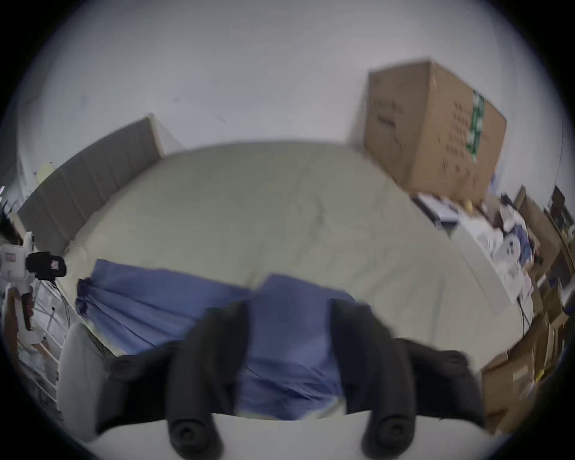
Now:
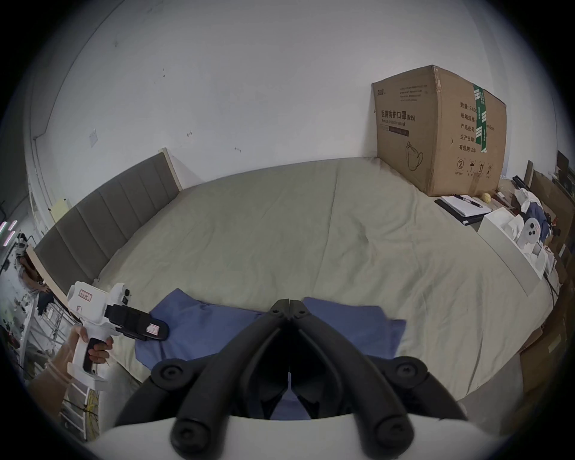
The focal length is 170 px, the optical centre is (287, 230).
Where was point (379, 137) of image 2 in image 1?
[368, 125]
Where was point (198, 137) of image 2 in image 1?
[185, 104]
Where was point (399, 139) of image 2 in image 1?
[386, 130]
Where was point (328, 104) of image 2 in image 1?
[321, 86]
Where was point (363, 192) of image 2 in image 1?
[335, 176]
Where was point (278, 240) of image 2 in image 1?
[237, 211]
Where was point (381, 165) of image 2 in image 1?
[363, 153]
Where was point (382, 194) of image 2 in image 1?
[355, 180]
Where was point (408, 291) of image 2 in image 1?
[356, 280]
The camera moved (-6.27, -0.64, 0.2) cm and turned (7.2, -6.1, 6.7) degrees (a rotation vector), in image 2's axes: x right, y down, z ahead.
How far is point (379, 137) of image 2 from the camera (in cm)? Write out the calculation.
Same point in image 1: (368, 125)
Lens distortion: too large to triangulate
Depth ≈ 87.0 cm
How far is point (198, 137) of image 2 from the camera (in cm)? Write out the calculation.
Same point in image 1: (185, 104)
Lens distortion: too large to triangulate
Depth ≈ 99.2 cm
